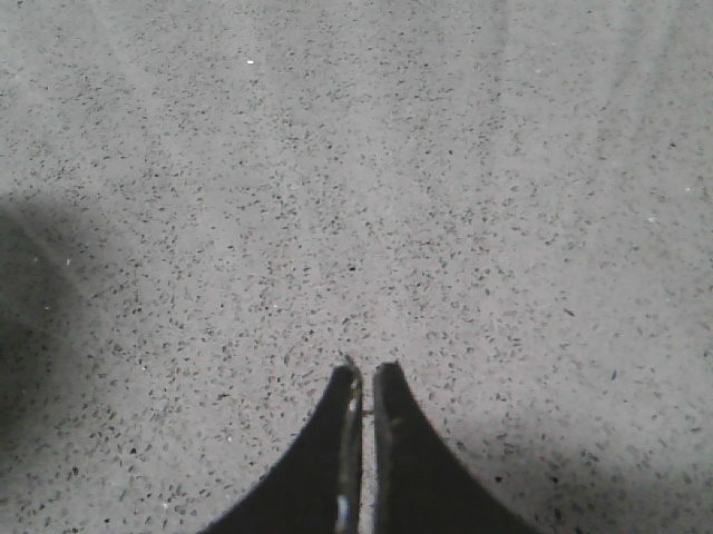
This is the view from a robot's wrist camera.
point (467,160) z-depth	27.7 cm
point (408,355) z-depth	21.2 cm
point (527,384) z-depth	19.9 cm
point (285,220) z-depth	26.5 cm
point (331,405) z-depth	9.5 cm
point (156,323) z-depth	23.6 cm
